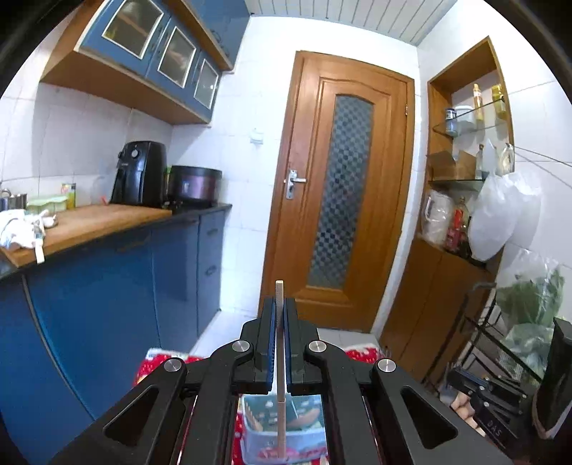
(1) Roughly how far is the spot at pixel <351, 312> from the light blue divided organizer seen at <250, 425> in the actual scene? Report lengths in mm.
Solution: 1440
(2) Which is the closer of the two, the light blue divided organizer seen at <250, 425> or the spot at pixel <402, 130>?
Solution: light blue divided organizer seen at <250, 425>
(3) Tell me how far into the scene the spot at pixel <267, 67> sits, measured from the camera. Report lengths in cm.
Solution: 113.8
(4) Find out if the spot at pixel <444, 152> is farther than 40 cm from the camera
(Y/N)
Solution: Y
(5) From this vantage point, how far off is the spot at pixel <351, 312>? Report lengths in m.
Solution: 1.481
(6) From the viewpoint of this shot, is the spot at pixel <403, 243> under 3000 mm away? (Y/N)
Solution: Y
